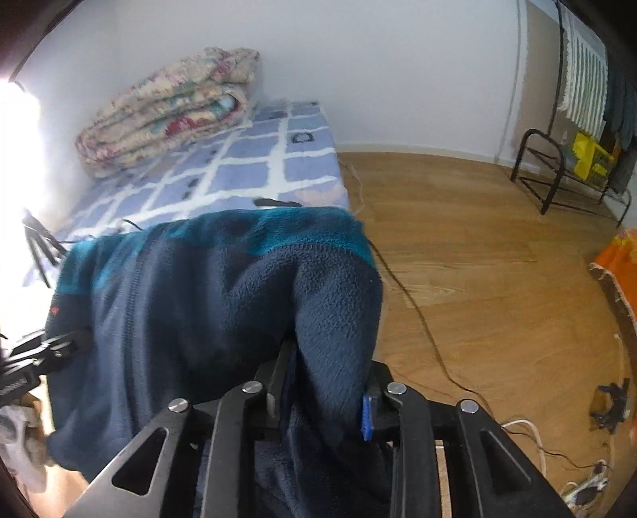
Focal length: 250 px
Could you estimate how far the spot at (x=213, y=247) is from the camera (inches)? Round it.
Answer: Approximately 6 inches.
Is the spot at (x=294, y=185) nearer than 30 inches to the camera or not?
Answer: Yes.
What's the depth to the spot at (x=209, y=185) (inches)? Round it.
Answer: Approximately 18 inches.
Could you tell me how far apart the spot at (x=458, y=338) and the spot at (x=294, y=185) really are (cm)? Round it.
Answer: Approximately 53 centimeters.
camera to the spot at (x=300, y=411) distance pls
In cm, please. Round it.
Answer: Approximately 9 centimeters.
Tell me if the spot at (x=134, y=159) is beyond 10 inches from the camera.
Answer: Yes.
